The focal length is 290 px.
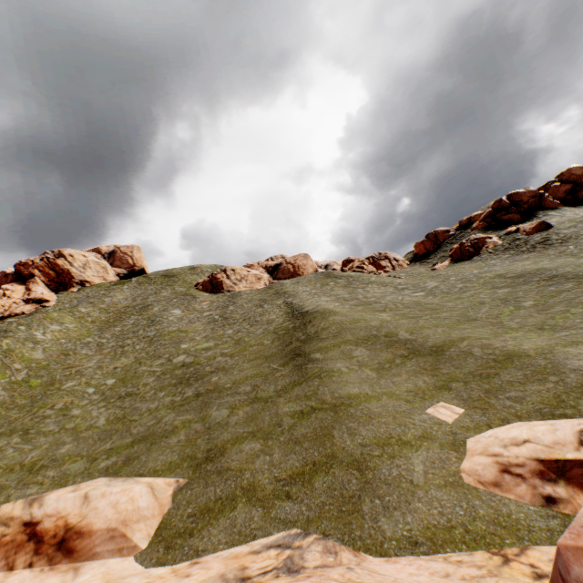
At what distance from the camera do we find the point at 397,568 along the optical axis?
18.8ft

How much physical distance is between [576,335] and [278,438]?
14678mm

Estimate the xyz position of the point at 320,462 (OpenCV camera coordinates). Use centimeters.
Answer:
(95, 564, 963)

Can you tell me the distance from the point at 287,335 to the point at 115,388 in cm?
1431

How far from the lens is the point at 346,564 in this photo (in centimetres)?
619

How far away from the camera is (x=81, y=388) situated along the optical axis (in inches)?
941

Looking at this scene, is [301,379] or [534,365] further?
[301,379]

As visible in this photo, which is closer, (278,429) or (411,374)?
(278,429)

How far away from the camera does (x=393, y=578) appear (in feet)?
16.5

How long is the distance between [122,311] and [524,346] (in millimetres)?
50813

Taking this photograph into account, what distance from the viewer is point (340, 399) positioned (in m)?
12.7

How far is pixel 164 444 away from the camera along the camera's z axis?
46.4 feet

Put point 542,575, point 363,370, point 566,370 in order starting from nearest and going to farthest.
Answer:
point 542,575 → point 566,370 → point 363,370

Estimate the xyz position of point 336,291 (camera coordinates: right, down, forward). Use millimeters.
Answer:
(5815, -59, 37594)

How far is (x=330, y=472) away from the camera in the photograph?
9078mm

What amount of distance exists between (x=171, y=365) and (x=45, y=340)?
1879cm

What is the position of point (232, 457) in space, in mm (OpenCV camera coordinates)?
(-2283, 6461, 11328)

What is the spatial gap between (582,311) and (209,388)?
22222 millimetres

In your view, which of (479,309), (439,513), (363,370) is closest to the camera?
(439,513)

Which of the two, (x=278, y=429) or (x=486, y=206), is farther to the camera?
(x=486, y=206)

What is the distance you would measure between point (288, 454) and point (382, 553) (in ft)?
15.0

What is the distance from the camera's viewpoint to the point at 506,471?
299 inches

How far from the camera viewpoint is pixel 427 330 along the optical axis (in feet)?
61.2
